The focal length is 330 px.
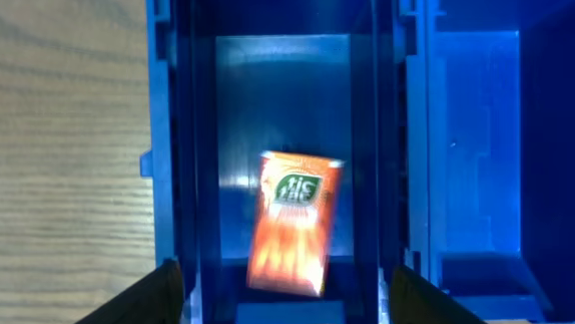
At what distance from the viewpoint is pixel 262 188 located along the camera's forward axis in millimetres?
163

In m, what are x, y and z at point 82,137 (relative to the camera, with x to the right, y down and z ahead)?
(-0.126, -0.015, 0.195)

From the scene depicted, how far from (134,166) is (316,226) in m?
0.117

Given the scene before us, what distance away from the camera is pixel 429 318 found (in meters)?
0.064

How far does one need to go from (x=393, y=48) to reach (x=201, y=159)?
95 mm

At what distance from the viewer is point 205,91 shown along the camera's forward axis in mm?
163

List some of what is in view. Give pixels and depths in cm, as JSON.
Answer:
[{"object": "orange candy box", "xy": [294, 223], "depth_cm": 16.3}]

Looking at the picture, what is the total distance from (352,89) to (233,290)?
13.4 cm

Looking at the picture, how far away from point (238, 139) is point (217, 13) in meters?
0.070

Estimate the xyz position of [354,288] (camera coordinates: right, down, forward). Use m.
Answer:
(0.036, 0.069, 0.177)

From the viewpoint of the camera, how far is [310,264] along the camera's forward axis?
0.164 metres

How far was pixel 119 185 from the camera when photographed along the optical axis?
0.642ft

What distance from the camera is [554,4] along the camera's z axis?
16.9cm

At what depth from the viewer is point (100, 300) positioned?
0.196 metres

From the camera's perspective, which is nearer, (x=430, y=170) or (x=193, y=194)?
(x=430, y=170)

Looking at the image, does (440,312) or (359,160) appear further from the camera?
(359,160)

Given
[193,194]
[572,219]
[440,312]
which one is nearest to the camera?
[440,312]

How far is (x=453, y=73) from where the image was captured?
7.89 inches
